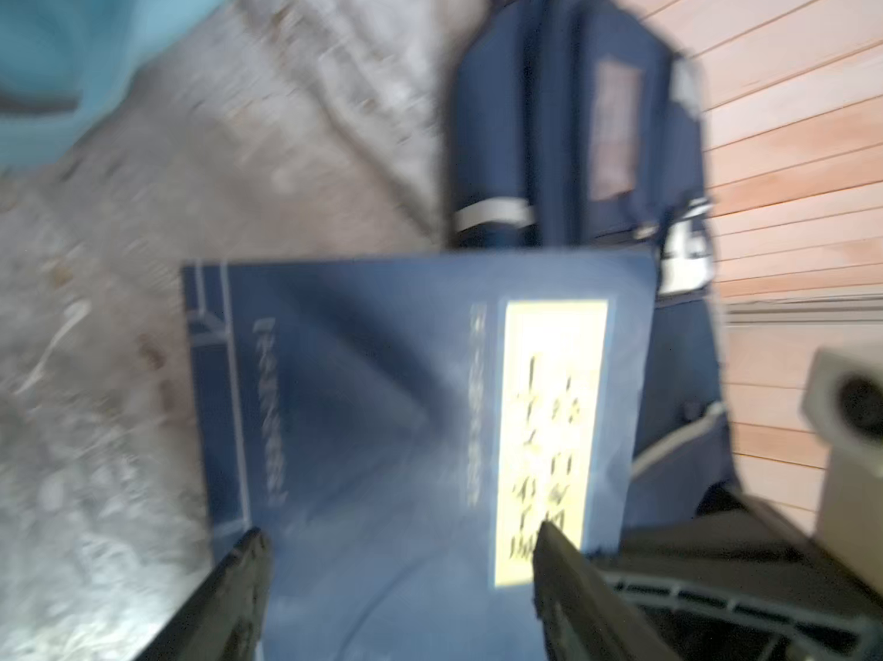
What advance is still needed to bring the fingertips level with the bag at (53, 27)? A rough figure will do. Say it as you would aloud.
sixty-one millimetres
What advance is still needed to bring the fingertips level with the blue book? A rough figure will do. Say it as you would aloud.
twenty-six millimetres
From the jaws, how far left or right is the bag at (53, 27)? A rough figure will do. Say it as you would aloud.
left eighty-seven millimetres
How big is the sideways gap from the hand to the blue book, and which way? A rough figure will do. Say it as you would aloud.
right six millimetres
